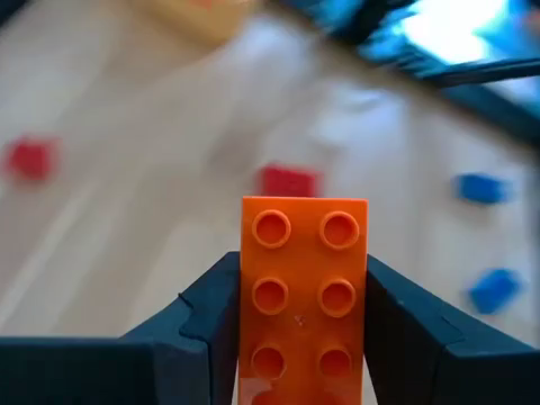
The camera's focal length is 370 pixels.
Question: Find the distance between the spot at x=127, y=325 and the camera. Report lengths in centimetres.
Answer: The depth is 30.5 cm.

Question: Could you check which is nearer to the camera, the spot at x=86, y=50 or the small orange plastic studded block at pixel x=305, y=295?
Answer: The small orange plastic studded block at pixel x=305, y=295 is nearer.

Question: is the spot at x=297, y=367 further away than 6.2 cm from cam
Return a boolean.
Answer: true

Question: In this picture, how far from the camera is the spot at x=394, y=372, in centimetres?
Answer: It's 7.3 cm away.

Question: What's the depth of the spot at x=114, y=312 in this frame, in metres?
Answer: Depth: 0.305 m.

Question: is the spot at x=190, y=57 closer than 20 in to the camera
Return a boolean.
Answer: true

